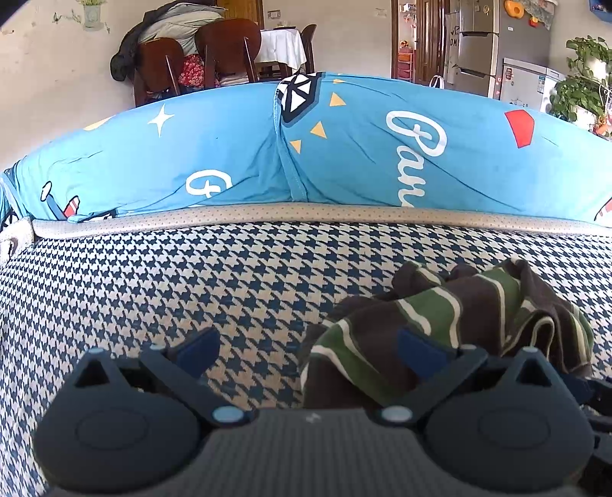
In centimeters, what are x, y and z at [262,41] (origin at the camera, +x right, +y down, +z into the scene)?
(-30.2, -135.7, 132.5)

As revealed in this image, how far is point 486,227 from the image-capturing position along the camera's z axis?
33.9cm

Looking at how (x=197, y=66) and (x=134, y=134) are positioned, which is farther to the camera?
(x=197, y=66)

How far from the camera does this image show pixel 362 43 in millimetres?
2925

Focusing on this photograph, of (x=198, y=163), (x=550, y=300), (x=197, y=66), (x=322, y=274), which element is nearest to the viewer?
(x=550, y=300)

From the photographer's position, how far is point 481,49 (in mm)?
1425

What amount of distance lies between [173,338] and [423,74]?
183.76 inches

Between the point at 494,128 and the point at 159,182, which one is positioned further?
the point at 159,182

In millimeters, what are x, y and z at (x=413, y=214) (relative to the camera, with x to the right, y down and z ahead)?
(131, -64, 351)

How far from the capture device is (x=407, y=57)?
3.581 meters

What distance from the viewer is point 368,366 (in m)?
0.163

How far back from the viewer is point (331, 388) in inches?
6.20

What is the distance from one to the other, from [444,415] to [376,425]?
17 mm

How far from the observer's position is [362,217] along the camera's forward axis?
35.5 centimetres

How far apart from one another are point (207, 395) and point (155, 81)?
1.747 meters

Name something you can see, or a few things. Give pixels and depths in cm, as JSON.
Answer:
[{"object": "backrest cushion", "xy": [237, 153], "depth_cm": 35.4}, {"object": "sofa seat", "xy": [191, 291], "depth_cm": 29.0}]

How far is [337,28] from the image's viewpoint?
110.12 inches

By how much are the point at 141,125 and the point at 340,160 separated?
1.020 feet
